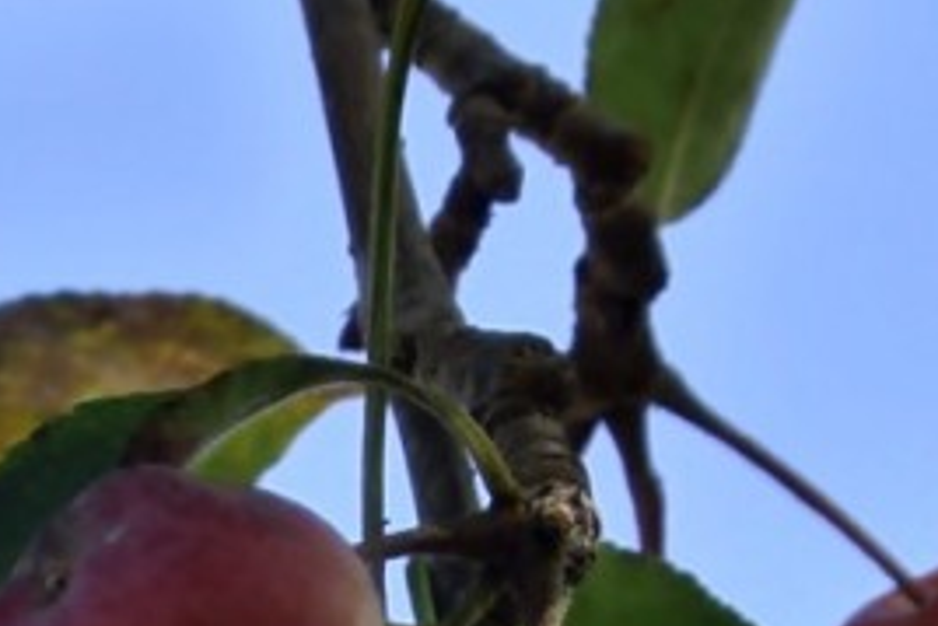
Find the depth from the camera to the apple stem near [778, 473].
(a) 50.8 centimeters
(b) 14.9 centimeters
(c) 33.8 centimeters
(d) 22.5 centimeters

(a) 50.8 centimeters

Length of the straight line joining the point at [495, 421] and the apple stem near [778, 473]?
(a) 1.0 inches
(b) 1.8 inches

(b) 1.8 inches

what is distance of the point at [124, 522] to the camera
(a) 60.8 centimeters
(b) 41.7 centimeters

(b) 41.7 centimeters

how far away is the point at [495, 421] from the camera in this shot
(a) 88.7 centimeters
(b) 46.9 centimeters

(b) 46.9 centimeters

